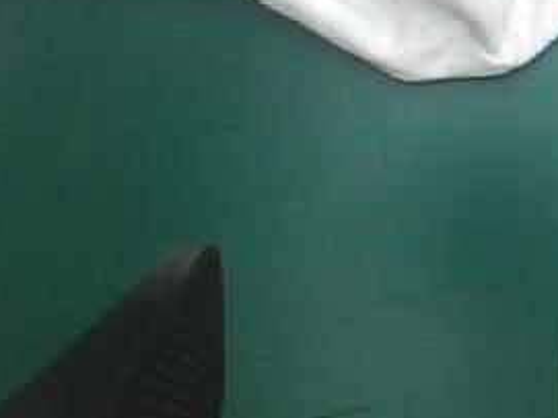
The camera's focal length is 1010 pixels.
I'm trying to tell which is farther from the camera, point (x=155, y=293) or point (x=367, y=48). point (x=367, y=48)
Please report the distance between the lens and point (x=456, y=371). Give it in mm. Digits only. 315
Less than 400 millimetres from the camera: is that where point (x=351, y=384) is? Answer yes or no. yes
What depth would a depth sensor at the camera report for point (x=423, y=215)? Give it in mm. Digits only. 314
How far from point (x=351, y=384) is point (x=58, y=7)? Give it in mm. Digits only. 153
